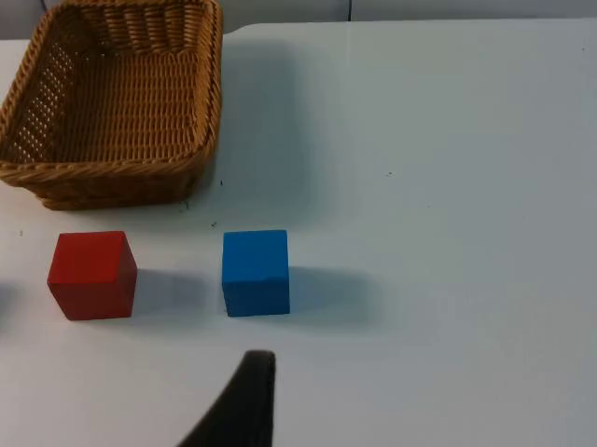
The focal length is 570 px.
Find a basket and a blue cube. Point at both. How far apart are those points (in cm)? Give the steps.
Basket: pixel (103, 172), depth ≈ 46.6 cm
Blue cube: pixel (256, 271), depth ≈ 42.2 cm
Difference in the image plane ≈ 15.0 cm
Depth difference = 46.6 − 42.2 = 4.4 cm
Distance = √(difference in the image plane² + depth difference²) = √(15.0² + 4.4²) = 15.6 cm
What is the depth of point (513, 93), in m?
0.641
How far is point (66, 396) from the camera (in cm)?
41.3
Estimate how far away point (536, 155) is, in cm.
57.5
